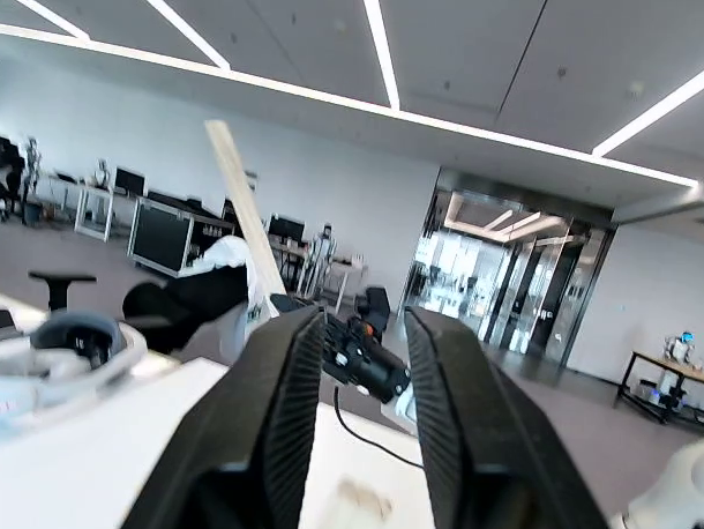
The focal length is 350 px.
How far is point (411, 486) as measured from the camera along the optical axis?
569mm

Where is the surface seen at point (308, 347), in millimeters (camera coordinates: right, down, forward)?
(-10, 19, 77)

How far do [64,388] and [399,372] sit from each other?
1.756 ft

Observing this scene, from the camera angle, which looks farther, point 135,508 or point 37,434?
point 37,434

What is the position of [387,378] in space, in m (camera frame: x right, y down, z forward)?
(0.033, 0.106, 0.316)

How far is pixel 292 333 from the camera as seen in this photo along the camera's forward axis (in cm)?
7.5

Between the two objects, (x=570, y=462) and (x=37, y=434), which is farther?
(x=37, y=434)

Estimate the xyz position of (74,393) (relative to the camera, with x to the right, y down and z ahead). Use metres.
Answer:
(-0.474, 0.221, 0.594)

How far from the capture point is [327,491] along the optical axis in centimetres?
51.0

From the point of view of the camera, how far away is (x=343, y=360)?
1.014ft

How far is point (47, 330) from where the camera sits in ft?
2.146

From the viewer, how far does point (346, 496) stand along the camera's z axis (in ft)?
1.677

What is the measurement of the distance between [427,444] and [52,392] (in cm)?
65.9

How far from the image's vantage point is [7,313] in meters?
0.784

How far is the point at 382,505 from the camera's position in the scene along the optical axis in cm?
51.0

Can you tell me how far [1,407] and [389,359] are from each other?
1.779ft

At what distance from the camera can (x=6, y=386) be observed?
1.547ft

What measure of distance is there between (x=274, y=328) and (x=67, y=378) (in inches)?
26.06

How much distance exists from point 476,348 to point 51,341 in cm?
84.4

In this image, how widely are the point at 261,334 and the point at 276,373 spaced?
1.4cm

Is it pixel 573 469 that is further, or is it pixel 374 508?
pixel 374 508
